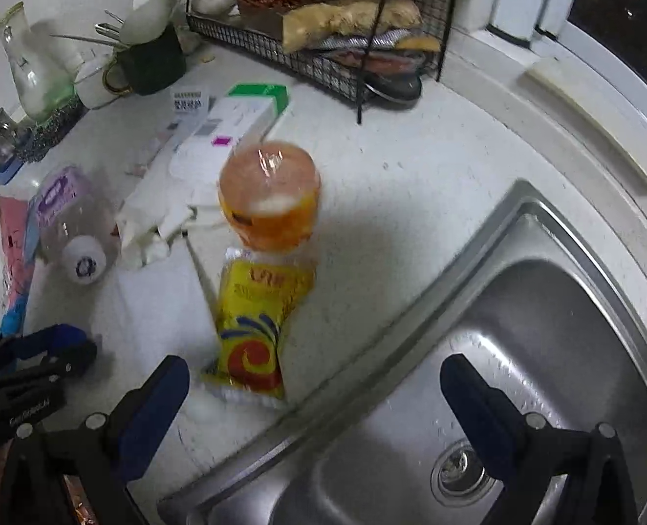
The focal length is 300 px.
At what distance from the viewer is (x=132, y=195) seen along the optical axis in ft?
0.671

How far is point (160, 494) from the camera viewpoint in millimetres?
125

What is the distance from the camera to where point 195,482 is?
0.432 ft

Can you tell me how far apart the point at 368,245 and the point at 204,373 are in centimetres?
13.7

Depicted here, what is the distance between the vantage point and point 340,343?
175 mm

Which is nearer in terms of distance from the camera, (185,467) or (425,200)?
(185,467)

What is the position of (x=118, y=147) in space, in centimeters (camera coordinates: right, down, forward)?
(-22.5, -12.9, 25.0)

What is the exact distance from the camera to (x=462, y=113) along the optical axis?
0.910ft

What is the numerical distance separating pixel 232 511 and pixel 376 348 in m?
0.138

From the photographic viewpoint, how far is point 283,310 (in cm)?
17.2

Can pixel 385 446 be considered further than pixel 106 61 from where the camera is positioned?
No

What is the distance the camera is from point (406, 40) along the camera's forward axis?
0.711ft

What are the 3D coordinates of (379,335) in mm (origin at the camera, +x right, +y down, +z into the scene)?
(35, 45, 177)

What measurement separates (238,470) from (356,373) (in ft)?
0.309

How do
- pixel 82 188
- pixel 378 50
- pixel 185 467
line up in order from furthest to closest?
pixel 378 50
pixel 82 188
pixel 185 467

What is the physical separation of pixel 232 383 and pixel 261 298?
2.10 inches

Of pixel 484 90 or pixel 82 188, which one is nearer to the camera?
pixel 82 188

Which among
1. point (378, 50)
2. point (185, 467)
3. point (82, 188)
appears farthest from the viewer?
point (378, 50)

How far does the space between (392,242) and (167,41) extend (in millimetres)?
336

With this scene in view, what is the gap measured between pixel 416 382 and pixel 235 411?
11.1 cm

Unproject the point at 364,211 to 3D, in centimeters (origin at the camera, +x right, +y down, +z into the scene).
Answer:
(3.1, -3.8, 21.6)

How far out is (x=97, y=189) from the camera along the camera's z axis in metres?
0.226

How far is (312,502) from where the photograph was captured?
5.32 inches
